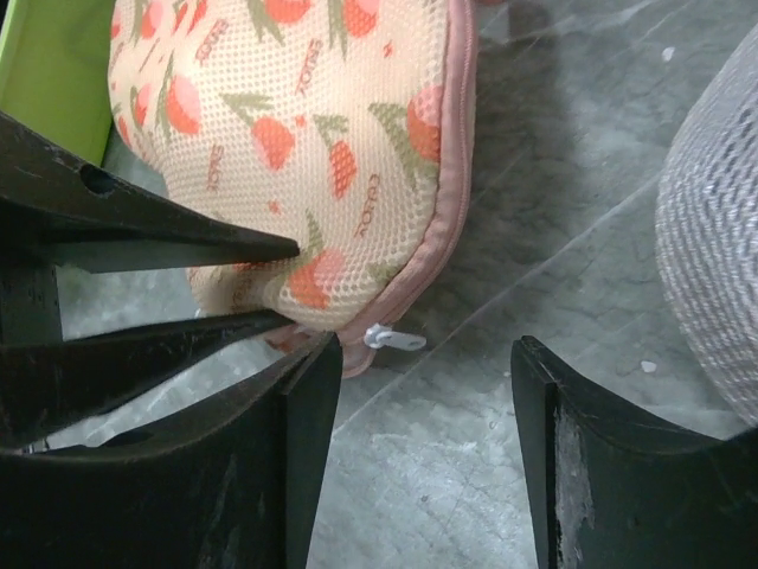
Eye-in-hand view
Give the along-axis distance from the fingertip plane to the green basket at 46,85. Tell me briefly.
22.7 cm ahead.

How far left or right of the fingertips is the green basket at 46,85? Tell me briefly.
My estimate is 25.4 cm to the left.

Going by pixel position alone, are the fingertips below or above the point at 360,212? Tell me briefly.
In the photo, the fingertips are below the point at 360,212.

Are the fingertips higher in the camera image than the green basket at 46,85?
No.

